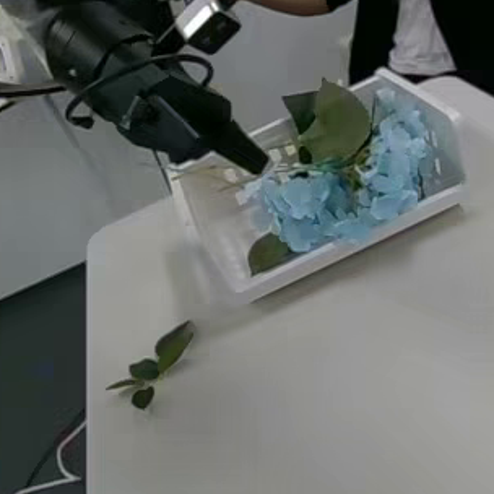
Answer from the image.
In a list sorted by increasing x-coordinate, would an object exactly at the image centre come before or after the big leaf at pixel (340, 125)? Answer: Before
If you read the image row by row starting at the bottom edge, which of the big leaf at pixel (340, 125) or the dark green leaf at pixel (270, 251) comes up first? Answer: The dark green leaf
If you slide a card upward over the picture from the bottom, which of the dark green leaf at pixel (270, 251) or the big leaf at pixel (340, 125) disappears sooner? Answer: The dark green leaf
